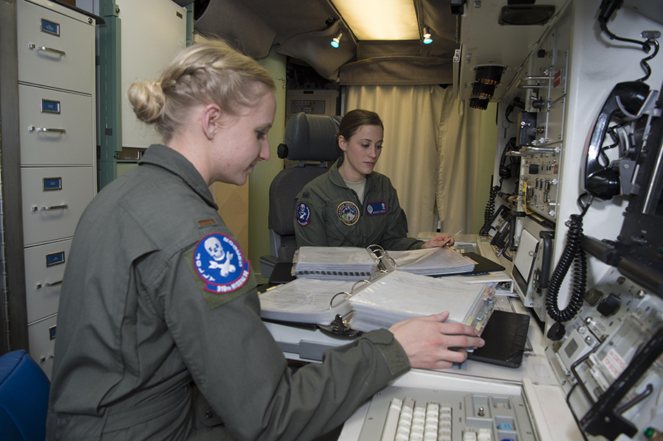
Which is further off, the white paper page seen at [418, 296] or the black telephone handset seen at [622, 109]?
Answer:
The white paper page.
Quick one: depth of the open binder seen at [376, 301] in inches?
Answer:
~40.1 inches.
What's the camera's distance to the surface at [74, 325] in inches?
Answer:
~32.7 inches.
